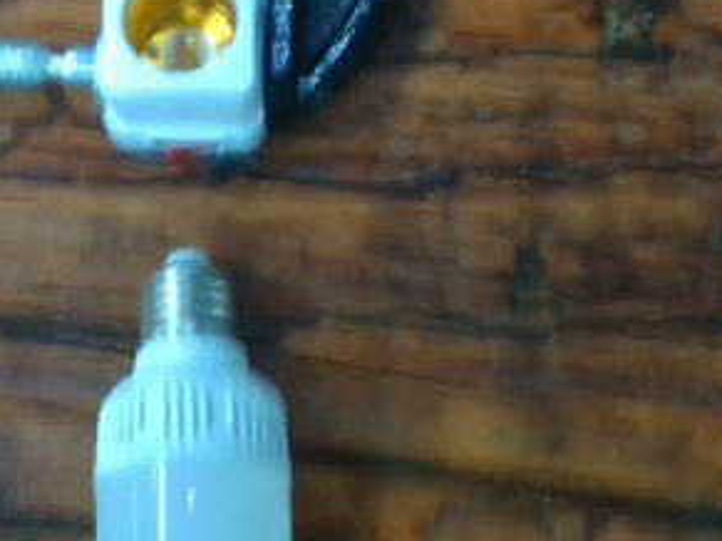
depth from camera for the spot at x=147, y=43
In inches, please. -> 11.2
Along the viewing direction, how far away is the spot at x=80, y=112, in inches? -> 12.5
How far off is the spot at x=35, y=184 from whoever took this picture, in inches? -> 12.4
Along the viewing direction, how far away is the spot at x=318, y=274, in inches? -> 12.5
